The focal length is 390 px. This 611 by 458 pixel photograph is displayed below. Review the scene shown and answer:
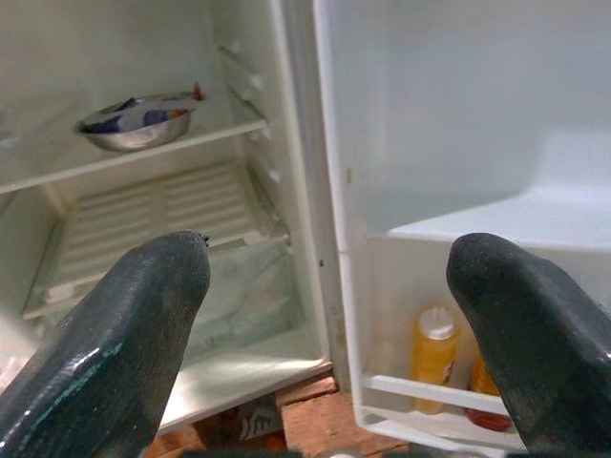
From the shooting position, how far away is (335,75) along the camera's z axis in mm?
271

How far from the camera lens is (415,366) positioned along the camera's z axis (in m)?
0.487

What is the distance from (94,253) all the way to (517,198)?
1.885 feet

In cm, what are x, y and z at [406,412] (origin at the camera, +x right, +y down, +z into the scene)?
(12.9, 23.9, 50.5)

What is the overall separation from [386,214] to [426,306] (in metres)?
0.171

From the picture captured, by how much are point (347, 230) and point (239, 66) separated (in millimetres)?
339

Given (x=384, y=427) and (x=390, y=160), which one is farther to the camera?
(x=384, y=427)

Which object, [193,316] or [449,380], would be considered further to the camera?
[449,380]

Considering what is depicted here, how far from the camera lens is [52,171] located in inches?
18.22

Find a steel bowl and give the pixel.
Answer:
(136, 120)

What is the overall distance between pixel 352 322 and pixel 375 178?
6.00 inches

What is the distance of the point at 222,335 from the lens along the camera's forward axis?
2.246ft

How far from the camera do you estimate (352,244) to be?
0.351 m

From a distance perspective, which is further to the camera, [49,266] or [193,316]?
[49,266]

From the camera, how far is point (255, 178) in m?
0.694

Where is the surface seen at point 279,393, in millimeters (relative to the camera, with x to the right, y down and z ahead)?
(-50, 285, 676)

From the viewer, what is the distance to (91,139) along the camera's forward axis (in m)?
0.462

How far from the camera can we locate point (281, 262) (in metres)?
0.629
